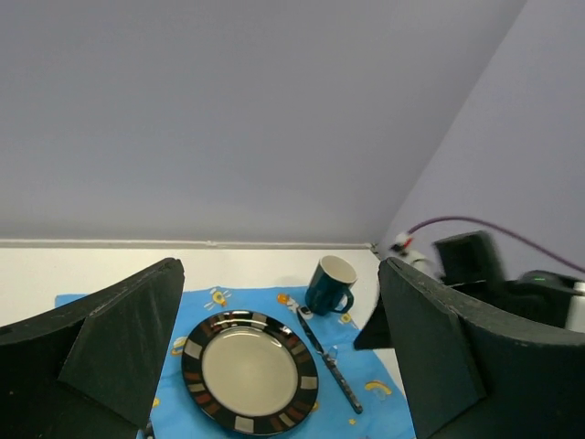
the cloth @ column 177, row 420 left or right of hand:
Left
